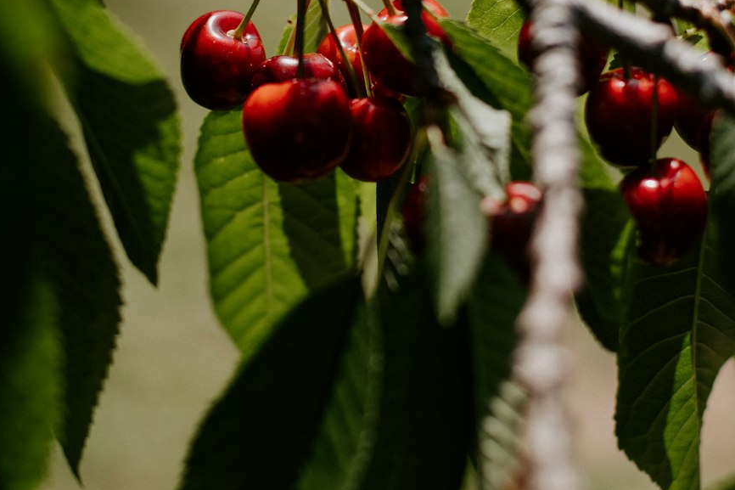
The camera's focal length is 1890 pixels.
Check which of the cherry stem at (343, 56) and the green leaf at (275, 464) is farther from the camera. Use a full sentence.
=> Of the cherry stem at (343, 56) and the green leaf at (275, 464), the more distant from the viewpoint is the cherry stem.
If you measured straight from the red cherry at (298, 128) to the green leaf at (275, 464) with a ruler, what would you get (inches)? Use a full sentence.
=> As the crow flies, the red cherry at (298, 128) to the green leaf at (275, 464) is 3.3 in.
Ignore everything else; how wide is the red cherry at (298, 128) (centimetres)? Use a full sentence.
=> The true width of the red cherry at (298, 128) is 2.3 cm.
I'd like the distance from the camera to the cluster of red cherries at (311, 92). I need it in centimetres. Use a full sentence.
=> The camera is separated from the cluster of red cherries at (311, 92) by 40.7 cm.
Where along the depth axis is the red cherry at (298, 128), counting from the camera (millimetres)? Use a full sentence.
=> The z-distance from the camera to the red cherry at (298, 128) is 401 mm.
